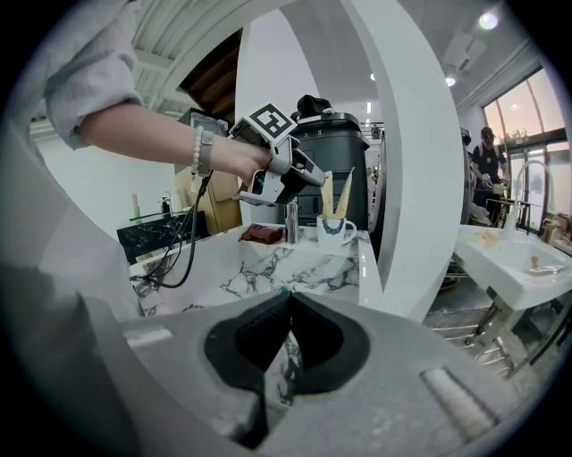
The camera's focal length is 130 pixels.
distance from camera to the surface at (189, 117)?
106.8cm
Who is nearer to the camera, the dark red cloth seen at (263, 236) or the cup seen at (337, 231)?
the cup
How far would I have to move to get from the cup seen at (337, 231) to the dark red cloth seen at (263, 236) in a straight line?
24.7cm
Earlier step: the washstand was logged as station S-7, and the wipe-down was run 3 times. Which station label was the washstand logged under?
The washstand was logged as station S-7.
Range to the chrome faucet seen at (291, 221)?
41.7cm
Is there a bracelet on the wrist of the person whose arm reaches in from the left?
Yes, a beaded one.
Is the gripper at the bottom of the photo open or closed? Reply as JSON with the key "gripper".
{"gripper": "open"}
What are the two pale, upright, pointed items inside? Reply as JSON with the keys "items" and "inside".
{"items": "two pale upright pointed items", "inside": "white mug"}
